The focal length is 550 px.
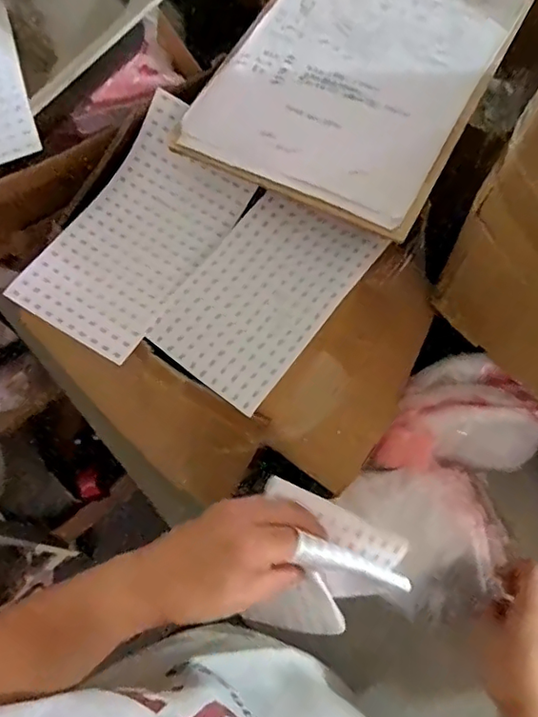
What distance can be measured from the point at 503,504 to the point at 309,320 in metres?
0.329

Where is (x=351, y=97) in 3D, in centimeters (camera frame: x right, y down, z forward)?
(7.7, -23.9, 50.5)

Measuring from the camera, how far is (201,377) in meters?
0.454

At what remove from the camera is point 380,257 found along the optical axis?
0.481 meters

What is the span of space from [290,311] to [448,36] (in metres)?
0.311

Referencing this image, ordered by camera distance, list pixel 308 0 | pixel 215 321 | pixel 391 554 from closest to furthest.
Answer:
pixel 391 554 < pixel 215 321 < pixel 308 0

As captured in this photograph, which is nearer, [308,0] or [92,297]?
[92,297]

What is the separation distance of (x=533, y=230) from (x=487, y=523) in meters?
0.301

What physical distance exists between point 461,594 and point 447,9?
0.574 m

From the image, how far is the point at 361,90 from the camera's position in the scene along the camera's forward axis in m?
0.507

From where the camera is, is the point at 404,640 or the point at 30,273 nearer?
the point at 30,273

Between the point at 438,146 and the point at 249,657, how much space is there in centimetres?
45.3

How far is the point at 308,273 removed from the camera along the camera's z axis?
47.4 centimetres

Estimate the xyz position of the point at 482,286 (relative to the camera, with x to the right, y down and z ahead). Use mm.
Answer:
(201, -68, 511)

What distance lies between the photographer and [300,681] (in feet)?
1.439

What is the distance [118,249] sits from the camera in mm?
505

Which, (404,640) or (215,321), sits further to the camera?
(404,640)

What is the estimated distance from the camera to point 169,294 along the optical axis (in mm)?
484

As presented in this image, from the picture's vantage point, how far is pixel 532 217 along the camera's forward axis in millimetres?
472

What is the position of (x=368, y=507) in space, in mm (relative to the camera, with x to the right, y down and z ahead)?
(106, 156, 572)

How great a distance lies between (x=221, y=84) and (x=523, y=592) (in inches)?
20.55

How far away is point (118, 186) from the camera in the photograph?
52.0 centimetres

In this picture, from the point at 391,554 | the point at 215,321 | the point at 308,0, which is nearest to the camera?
the point at 391,554
